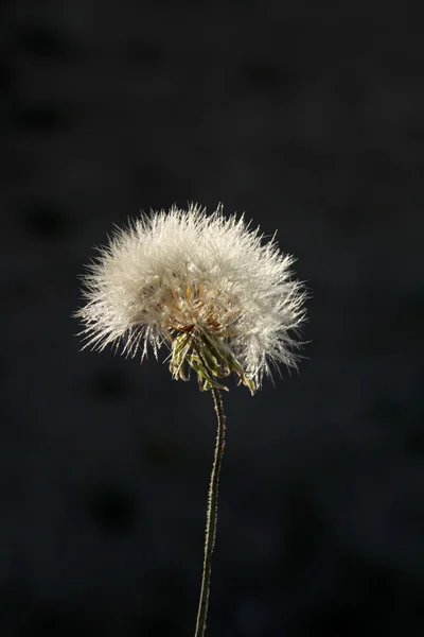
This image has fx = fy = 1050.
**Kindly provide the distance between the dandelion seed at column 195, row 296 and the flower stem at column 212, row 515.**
0.037 m

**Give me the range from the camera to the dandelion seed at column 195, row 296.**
0.180 m

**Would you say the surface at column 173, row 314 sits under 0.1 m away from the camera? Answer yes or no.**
No

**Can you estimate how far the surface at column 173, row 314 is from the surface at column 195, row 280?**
0.007 m

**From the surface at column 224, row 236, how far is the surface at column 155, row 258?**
0.014 m

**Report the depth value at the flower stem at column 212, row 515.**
0.172 m

